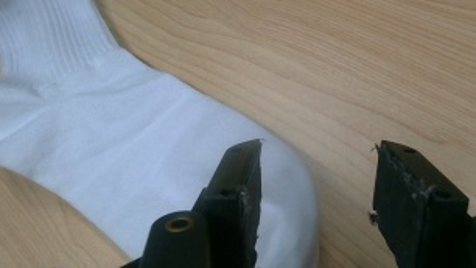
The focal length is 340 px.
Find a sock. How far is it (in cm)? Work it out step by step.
Position in the image: (112, 139)
Edge pixels: (85, 216), (191, 88)
Apparent size = √((191 - 85)² + (216 - 88)²) = 166 px
True size ≈ 8.4 cm
Distance = focal length · true size / apparent size = 340 · 8.4 / 166 = 17.2 cm
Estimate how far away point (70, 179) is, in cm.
17.0
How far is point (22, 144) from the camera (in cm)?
18.0
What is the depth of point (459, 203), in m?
0.07
